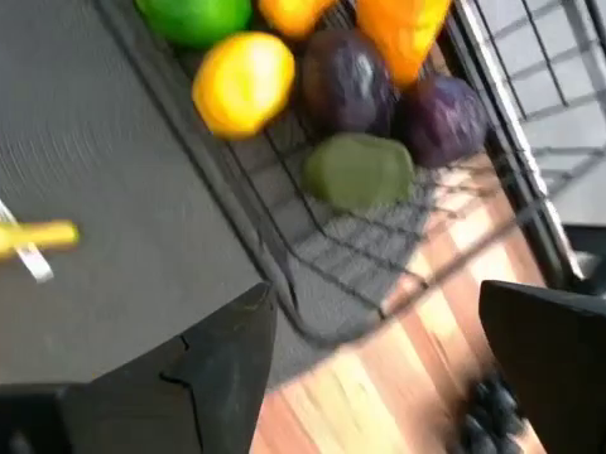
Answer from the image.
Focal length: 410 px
[INFO] depth of pixel (566,346) (mm): 68
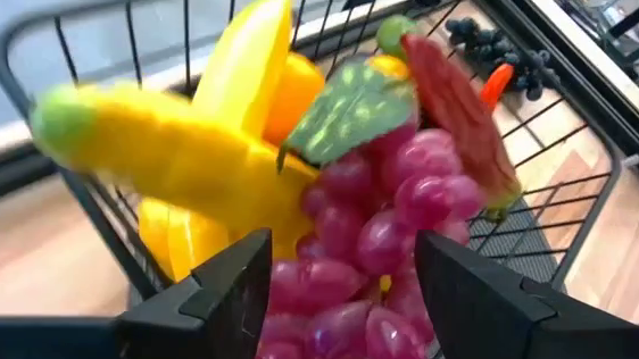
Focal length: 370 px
[INFO] depth of pixel (359,144) (mm): 127
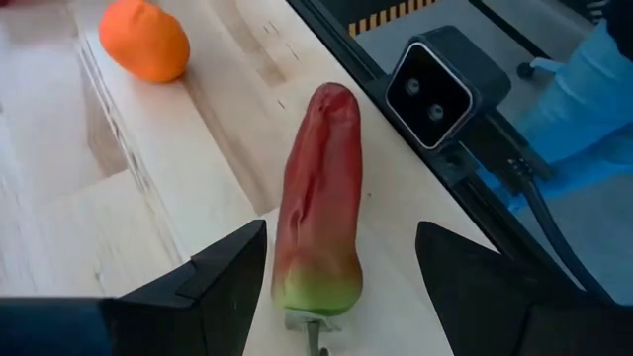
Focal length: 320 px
[INFO] depth of pixel (489,268) (mm): 71
